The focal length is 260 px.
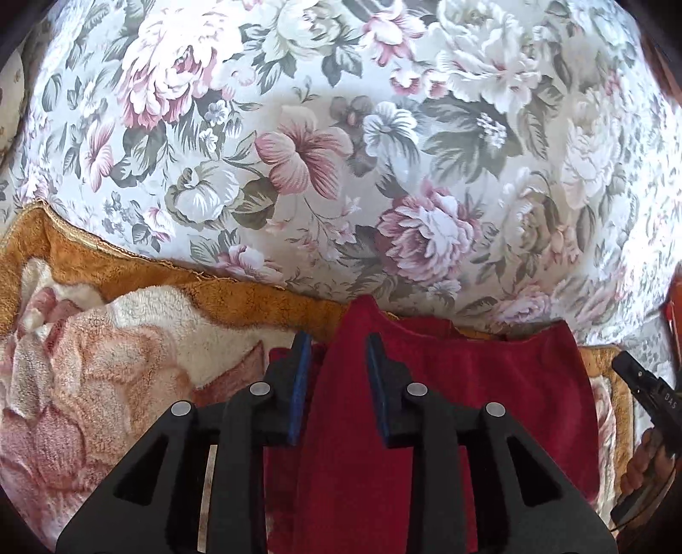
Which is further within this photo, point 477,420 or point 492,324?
point 492,324

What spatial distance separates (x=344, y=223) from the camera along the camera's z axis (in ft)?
0.615

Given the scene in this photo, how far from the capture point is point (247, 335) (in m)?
0.203

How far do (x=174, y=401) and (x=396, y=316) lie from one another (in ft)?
0.668

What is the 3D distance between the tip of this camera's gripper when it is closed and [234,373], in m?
0.099

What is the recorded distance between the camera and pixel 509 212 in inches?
6.98

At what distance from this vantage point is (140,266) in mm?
212

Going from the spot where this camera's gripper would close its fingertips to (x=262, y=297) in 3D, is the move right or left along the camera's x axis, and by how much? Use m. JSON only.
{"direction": "left", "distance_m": 0.064}

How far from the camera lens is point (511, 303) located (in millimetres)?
232

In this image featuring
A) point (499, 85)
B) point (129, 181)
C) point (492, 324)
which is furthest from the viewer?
point (492, 324)

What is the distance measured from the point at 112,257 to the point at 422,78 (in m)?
0.330

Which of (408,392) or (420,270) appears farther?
(420,270)

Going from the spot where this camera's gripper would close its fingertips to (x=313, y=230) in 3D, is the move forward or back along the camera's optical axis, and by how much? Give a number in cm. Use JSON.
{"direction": "forward", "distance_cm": 6.1}

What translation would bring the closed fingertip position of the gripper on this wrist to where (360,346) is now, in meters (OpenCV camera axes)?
(0.014, 0.007, 0.027)

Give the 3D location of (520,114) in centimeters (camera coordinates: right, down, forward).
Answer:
(14.6, -13.1, 14.1)

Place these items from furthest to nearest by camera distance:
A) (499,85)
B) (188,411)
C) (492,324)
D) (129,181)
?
(492,324) > (129,181) > (499,85) > (188,411)

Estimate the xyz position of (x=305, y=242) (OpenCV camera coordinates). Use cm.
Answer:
(-2.4, -2.7, 19.8)

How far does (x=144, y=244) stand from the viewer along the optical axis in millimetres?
207

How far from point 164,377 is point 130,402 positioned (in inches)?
1.50

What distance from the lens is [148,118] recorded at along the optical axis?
13.7cm

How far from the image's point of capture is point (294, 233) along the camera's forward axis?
0.193 meters

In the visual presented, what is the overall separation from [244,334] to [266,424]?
0.477 ft

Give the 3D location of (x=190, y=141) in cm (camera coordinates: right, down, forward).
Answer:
(-10.8, -10.1, 15.1)

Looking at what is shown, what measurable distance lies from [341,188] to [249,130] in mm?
78

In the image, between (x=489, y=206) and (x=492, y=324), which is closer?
(x=489, y=206)

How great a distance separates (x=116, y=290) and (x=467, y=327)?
365 mm

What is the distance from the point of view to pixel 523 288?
21.9 centimetres
